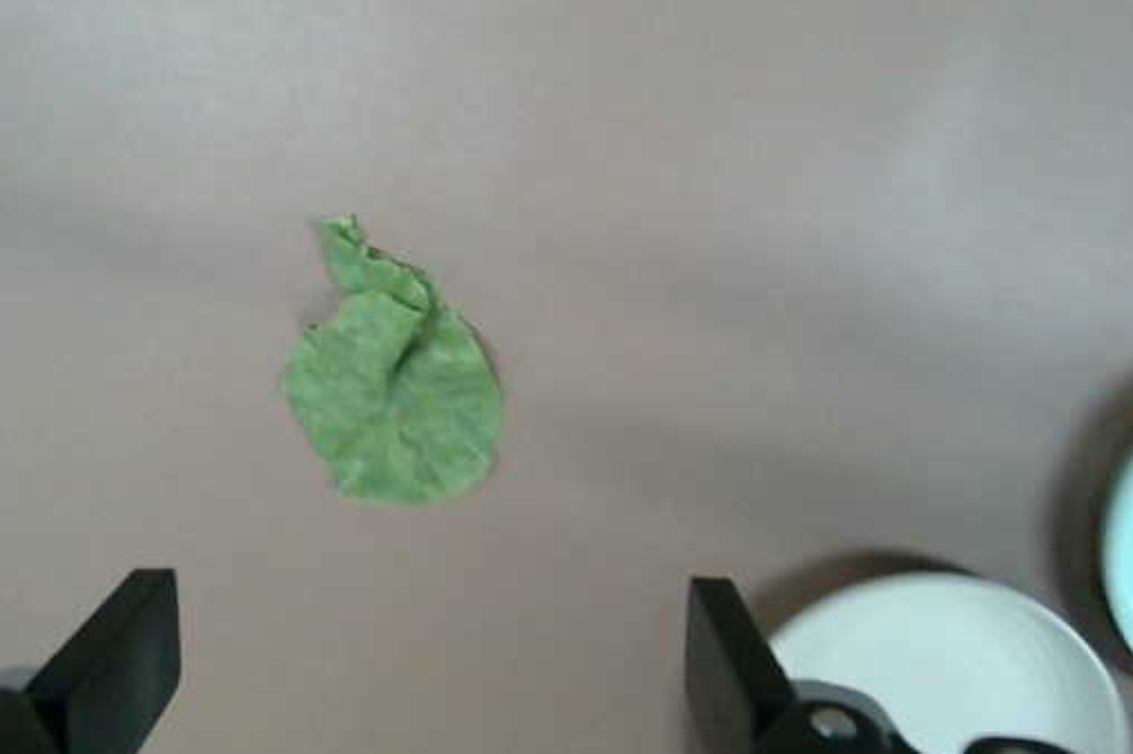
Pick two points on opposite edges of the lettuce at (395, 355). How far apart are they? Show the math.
Real size ≈ 10.0 cm
Edge pixels: (293, 412), (460, 319)
Size in the image = √((460 - 293)² + (412 - 319)²) = 191 px
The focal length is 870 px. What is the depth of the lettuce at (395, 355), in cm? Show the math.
Distance = focal length × real size / size in the image = 870 × 10.0 / 191 = 45.5 cm
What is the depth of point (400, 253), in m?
0.428
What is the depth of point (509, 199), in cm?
42.2
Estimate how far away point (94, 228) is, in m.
0.433
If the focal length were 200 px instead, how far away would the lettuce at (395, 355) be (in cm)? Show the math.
Distance = focal length × real size / size in the image = 200 × 10.0 / 191 = 10.5 cm
